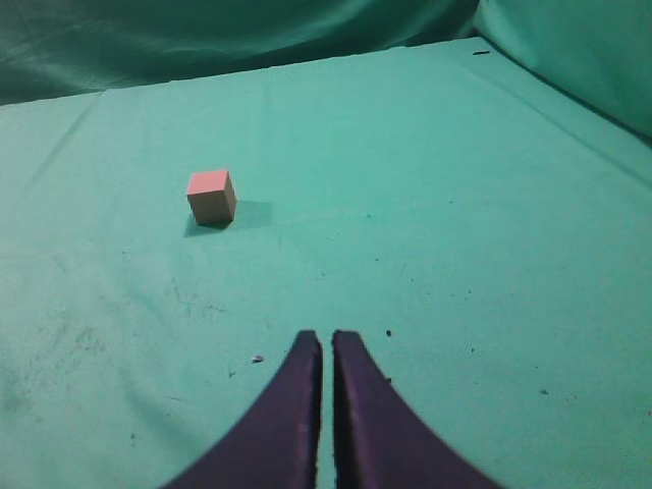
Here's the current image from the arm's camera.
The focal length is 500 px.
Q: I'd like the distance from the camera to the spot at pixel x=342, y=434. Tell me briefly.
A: Approximately 8.5 cm.
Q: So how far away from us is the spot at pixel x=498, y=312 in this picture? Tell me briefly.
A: It's roughly 29.2 cm from the lens.
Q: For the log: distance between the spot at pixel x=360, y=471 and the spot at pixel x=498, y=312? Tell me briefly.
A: Close to 24.6 cm.
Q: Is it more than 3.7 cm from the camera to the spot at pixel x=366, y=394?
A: yep
